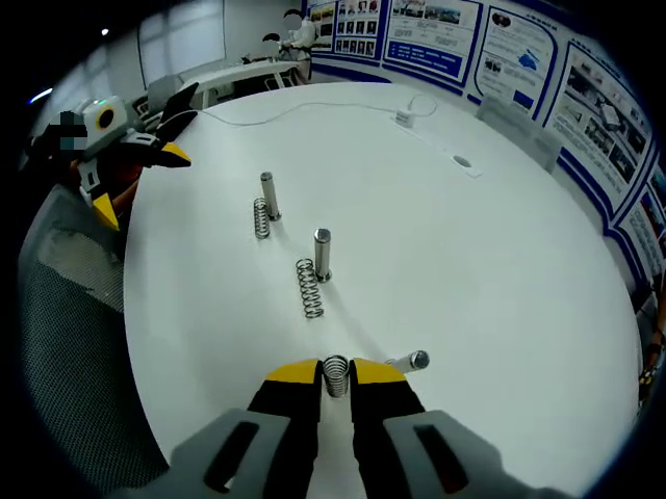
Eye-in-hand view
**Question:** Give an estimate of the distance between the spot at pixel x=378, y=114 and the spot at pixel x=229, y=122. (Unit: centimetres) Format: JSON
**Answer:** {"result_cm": 37}

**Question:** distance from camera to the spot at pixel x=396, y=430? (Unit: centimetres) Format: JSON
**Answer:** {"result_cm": 5}

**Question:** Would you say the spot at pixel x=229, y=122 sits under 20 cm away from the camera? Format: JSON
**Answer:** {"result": false}

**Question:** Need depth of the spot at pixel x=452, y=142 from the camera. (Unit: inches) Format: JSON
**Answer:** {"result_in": 16}

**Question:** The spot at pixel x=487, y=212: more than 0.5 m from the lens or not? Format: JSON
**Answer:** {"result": false}

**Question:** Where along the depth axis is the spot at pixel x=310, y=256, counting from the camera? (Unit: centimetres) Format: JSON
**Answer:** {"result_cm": 21}

